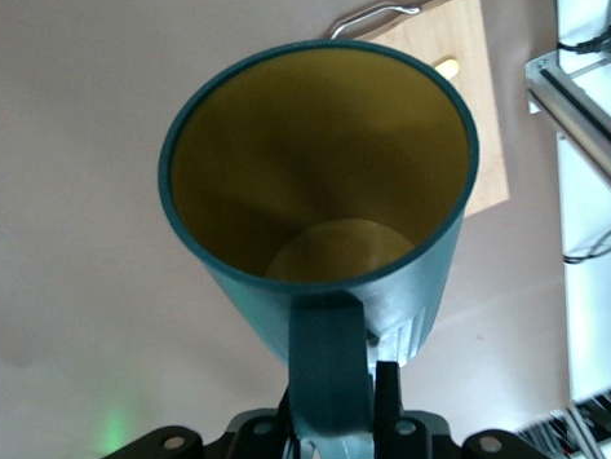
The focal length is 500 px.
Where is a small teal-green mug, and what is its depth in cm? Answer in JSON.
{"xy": [317, 168], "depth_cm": 16.1}
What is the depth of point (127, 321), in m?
0.729
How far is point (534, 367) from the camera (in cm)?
124.8
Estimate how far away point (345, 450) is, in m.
0.122
